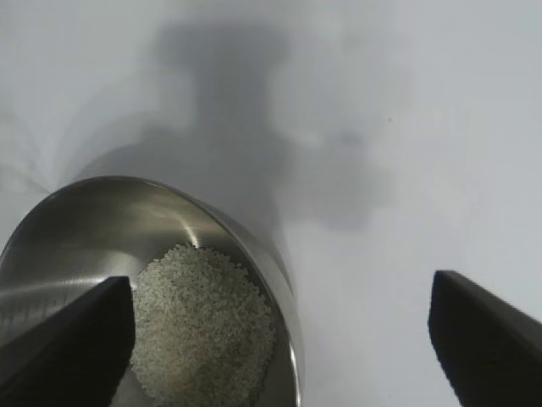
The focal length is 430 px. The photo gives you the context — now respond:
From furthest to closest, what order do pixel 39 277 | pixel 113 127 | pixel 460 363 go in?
pixel 113 127, pixel 39 277, pixel 460 363

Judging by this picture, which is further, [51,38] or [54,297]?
[51,38]

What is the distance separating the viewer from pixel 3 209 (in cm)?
36.2

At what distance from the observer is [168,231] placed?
0.976 ft

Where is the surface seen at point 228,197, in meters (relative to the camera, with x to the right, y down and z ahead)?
(-0.032, 0.003, 0.302)

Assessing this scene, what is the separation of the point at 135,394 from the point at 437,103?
27.2cm

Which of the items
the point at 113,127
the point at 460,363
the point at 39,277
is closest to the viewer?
the point at 460,363

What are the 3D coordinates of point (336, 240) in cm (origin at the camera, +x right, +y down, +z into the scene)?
(4.0, 3.0, 27.8)

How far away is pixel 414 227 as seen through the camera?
0.866 ft

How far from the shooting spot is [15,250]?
0.25 metres

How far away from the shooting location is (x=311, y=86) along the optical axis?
28.8 cm

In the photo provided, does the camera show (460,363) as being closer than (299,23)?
Yes

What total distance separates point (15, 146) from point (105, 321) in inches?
12.54

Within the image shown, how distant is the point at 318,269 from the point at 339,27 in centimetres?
15.7

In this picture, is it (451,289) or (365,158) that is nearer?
(451,289)

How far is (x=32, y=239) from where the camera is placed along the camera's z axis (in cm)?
24.9

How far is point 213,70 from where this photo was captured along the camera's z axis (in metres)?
0.31

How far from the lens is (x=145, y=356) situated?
0.990ft

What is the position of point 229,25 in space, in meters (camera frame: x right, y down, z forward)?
(-0.031, -0.119, 0.308)

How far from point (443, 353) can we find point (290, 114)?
0.666 ft

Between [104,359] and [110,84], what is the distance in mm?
277

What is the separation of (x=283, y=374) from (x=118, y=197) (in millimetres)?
143

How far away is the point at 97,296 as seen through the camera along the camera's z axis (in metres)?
0.10
